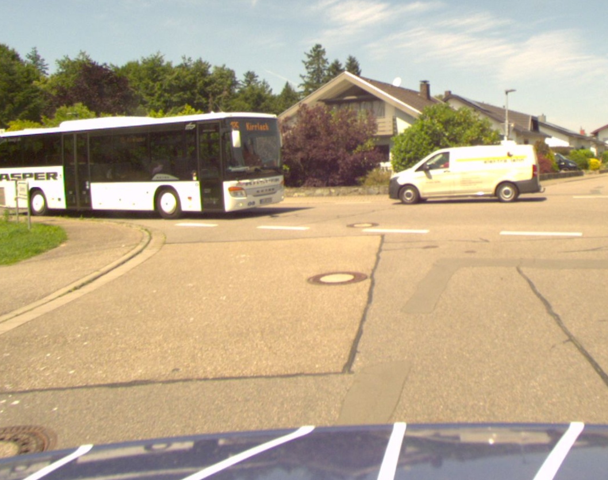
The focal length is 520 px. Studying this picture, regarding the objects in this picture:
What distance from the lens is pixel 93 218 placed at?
20.3m

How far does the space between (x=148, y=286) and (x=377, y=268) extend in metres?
3.29

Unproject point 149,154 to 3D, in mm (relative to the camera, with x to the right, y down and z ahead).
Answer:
(-5360, -3239, 20333)

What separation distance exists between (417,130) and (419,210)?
625 inches

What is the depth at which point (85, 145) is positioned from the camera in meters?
19.6

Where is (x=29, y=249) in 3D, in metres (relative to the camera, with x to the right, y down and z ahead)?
(-5.32, 0.08, 11.96)

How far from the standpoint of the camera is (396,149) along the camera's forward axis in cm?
3004

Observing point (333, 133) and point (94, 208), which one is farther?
point (333, 133)

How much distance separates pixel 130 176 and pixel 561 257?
13.8 meters

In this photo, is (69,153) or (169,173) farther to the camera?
(69,153)

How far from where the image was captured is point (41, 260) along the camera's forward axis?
37.1ft

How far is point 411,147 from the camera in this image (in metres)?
28.6

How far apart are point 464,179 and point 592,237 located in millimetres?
6930

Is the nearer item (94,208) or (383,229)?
(383,229)

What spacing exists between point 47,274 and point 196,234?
14.0 feet

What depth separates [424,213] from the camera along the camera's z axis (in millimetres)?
14866

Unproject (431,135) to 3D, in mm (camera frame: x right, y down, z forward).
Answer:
(7364, -5858, 28386)

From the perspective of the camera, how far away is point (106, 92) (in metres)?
56.2

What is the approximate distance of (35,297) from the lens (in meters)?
7.98

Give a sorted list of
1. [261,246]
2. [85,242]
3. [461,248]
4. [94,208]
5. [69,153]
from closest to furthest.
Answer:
[461,248] < [261,246] < [85,242] < [94,208] < [69,153]

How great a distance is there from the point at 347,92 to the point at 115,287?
3049cm

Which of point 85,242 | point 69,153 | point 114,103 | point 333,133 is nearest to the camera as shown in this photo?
point 85,242

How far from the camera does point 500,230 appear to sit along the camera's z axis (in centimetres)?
1088
